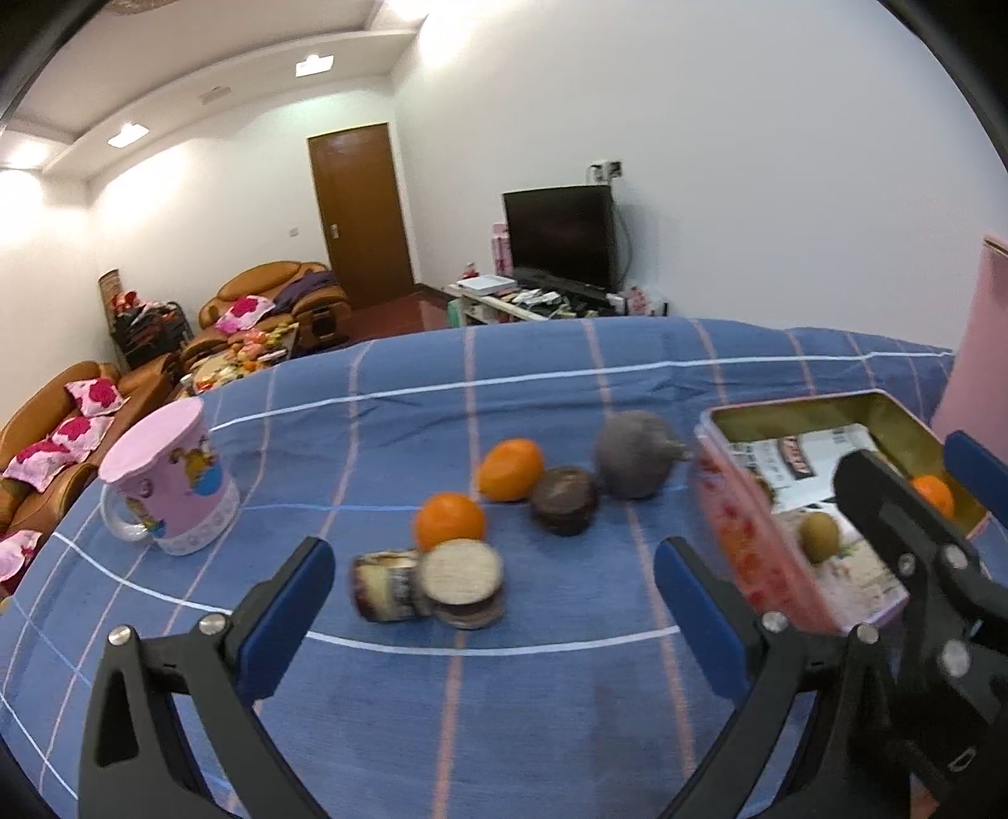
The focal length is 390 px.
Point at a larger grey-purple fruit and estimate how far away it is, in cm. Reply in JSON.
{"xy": [634, 455], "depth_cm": 19.1}
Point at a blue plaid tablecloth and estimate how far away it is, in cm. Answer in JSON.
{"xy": [505, 724], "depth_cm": 11.7}
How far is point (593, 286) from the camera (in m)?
1.50
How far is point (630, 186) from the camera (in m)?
1.24
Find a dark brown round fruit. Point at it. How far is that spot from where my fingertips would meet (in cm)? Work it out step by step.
Where the fingertips would meet: pixel (491, 531), depth ≈ 13.1 cm
Dark brown round fruit: pixel (562, 499), depth ≈ 19.3 cm
Forward = object depth - fingertip depth = 19.3 - 13.1 = 6.2 cm
Right of the fingertips ≈ 3.6 cm
Down from the fingertips ≈ 0.0 cm
Distance = sqrt(forward^2 + right^2 + down^2) = sqrt(6.2^2 + 3.6^2 + 0.0^2) = 7.2 cm
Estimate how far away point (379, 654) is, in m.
0.15
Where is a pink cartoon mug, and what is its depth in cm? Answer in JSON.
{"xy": [170, 482], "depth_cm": 18.3}
